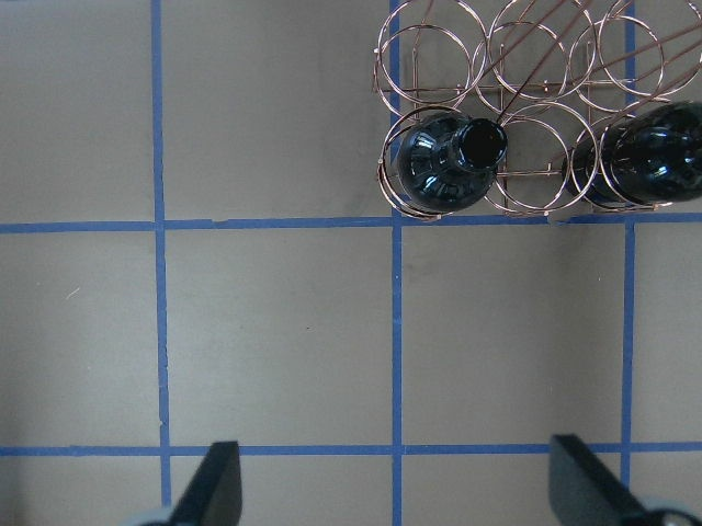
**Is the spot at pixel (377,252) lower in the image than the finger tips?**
No.

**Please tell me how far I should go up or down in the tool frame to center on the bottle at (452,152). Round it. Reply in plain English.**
The gripper should go 0.11 m up.

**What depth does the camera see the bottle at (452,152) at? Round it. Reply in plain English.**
Roughly 0.28 m.

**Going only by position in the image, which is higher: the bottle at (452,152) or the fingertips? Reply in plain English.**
The bottle at (452,152) is higher in the image.

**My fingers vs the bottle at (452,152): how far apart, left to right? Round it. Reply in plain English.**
Best guess: 0.04 m to the right.

